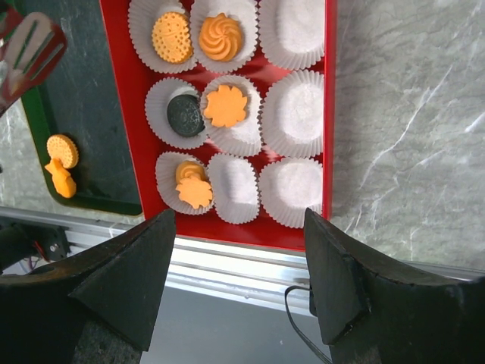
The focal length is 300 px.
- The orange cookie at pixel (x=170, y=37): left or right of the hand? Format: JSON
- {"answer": "left"}
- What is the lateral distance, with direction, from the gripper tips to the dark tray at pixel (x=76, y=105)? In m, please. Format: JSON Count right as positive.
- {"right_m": -0.223}
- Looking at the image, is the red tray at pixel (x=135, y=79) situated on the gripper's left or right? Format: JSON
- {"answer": "left"}
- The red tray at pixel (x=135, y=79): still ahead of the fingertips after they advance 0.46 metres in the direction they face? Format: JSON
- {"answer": false}
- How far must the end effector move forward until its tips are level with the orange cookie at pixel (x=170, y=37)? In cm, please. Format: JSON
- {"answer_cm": 22.1}
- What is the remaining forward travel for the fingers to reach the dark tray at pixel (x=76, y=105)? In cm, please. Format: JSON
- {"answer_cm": 24.2}
